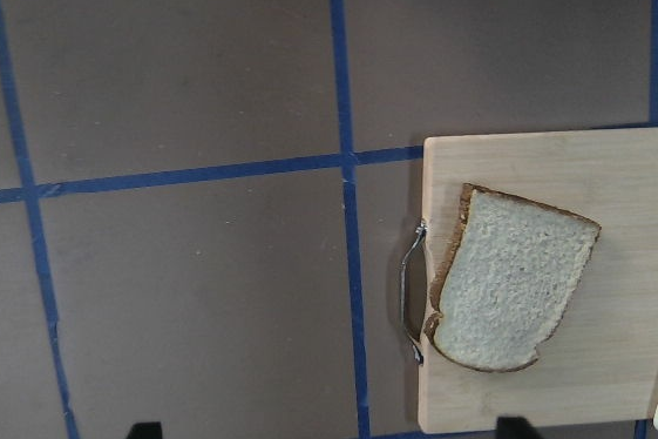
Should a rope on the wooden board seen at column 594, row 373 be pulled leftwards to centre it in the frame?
yes
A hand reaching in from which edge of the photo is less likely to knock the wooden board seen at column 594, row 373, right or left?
left
